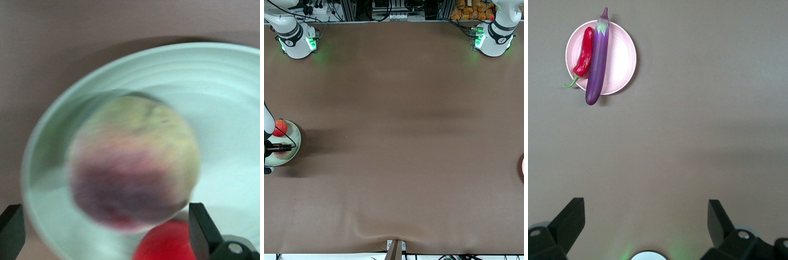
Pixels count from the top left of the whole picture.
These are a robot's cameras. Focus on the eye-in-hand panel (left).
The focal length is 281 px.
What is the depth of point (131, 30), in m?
0.166
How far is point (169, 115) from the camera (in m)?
0.164
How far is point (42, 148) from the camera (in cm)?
19.4
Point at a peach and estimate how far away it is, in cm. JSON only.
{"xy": [134, 160], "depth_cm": 14.1}
